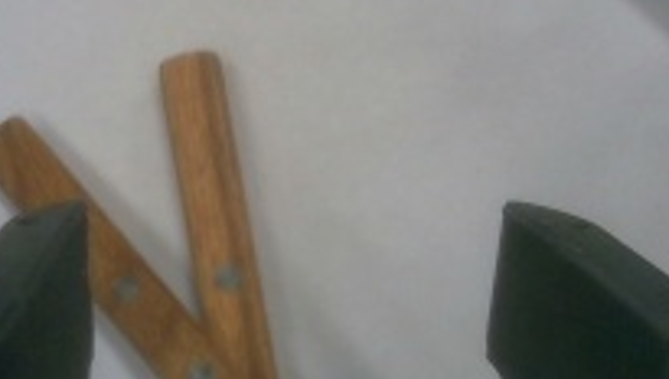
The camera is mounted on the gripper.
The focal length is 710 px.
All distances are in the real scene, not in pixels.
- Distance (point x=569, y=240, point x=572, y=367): 1.5cm
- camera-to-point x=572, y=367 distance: 8.7cm
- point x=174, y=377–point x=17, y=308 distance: 7.8cm
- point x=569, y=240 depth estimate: 9.1cm
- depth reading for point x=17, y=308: 6.9cm
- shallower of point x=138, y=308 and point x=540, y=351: Point x=540, y=351
